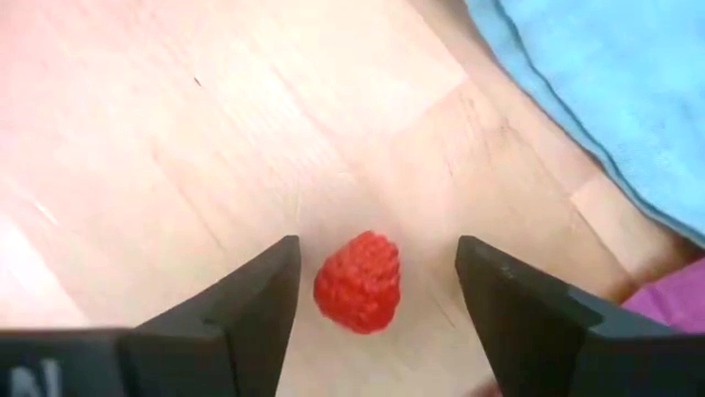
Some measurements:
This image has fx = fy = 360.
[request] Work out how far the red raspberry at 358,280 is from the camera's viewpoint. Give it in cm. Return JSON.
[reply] {"result_cm": 8.6}
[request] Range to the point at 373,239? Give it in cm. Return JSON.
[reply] {"result_cm": 9.3}
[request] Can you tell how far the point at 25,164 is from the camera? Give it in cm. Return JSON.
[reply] {"result_cm": 9.7}
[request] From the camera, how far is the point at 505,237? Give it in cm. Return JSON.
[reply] {"result_cm": 9.6}
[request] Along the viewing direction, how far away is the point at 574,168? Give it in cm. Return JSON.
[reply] {"result_cm": 9.6}
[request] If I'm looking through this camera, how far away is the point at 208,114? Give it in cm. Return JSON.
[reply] {"result_cm": 9.6}
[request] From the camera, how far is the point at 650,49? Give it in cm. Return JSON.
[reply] {"result_cm": 9.1}
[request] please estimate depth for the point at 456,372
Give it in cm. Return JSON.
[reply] {"result_cm": 9.6}
